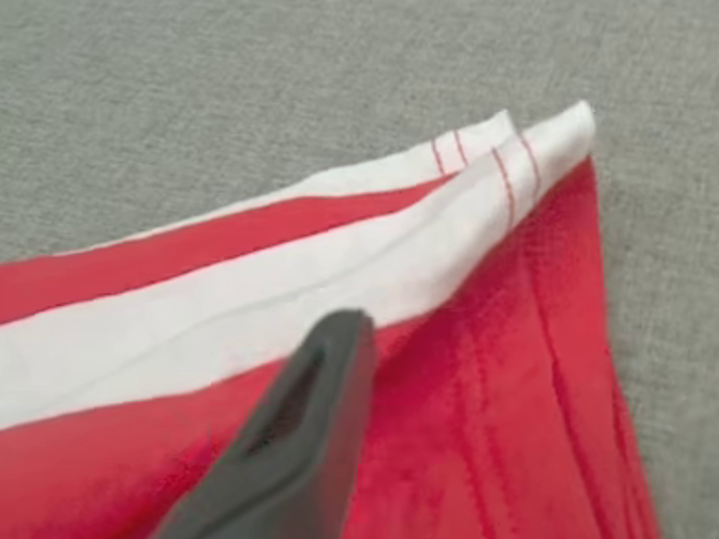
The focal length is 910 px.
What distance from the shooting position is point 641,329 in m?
0.158

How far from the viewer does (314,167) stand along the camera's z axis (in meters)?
0.207

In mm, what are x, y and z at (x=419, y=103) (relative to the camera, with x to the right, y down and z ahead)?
(14, -39, 213)

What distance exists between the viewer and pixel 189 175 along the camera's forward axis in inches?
8.52

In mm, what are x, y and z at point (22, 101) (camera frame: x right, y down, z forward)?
(-83, -43, 252)

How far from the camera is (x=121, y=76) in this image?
0.249 metres

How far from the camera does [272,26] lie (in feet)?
0.809

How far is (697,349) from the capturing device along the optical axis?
0.152 meters

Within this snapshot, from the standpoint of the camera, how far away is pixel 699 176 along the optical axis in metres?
0.176

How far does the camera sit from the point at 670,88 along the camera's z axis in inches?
7.60

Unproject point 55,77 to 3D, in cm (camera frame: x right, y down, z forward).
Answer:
(-7.7, -5.0, 25.6)

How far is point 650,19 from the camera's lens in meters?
0.208
